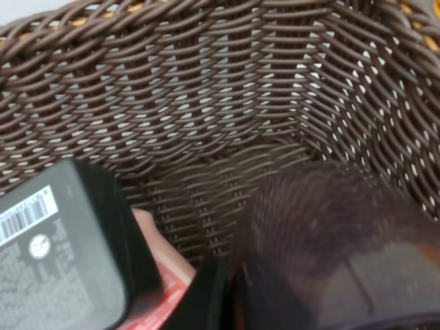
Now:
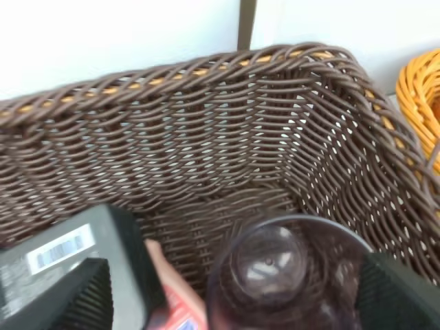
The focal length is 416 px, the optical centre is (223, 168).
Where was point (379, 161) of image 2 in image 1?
[422, 94]
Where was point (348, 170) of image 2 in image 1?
[380, 111]
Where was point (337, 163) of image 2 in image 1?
[367, 104]
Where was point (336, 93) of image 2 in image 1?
[363, 12]
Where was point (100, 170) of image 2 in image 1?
[76, 128]
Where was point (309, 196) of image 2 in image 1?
[330, 150]
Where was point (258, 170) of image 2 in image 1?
[268, 122]
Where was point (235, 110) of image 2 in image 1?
[237, 44]
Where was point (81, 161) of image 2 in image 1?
[51, 116]
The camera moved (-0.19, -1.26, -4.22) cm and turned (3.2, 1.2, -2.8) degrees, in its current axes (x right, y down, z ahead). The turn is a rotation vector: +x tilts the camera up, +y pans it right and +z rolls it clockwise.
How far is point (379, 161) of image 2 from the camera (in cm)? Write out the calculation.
Match in image 1: (422, 94)
Lens distortion: small
Corrected for the turn = (422, 94) rotated by (-3.2, -1.2, 2.8) degrees = (413, 128)
Parallax in x = 413 − 379 = 34 px
Pixels from centre = 413 − 223 = 190 px
Depth = (focal length × move right − pixels from centre × move ahead) ÷ parallax = (416 × (-0.19) − 190 × (-4.22)) ÷ 34 = (-79.04 − (-801.8)) ÷ 34 = 722.76 ÷ 34 = 21.3 cm
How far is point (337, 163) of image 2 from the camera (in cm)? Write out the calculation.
Match in image 1: (367, 104)
Lens distortion: small
Corrected for the turn = (367, 104) rotated by (-3.2, -1.2, 2.8) degrees = (359, 135)
Parallax in y = 135 − 163 = -28 px
Pixels from centre = 135 − 168 = -33 px
Depth = (focal length × move down − pixels from centre × move ahead) ÷ parallax = (416 × (-1.26) − (-33) × (-4.22)) ÷ (-28) = (-524.16 − 139.26) ÷ (-28) = -663.42 ÷ (-28) = 23.7 cm
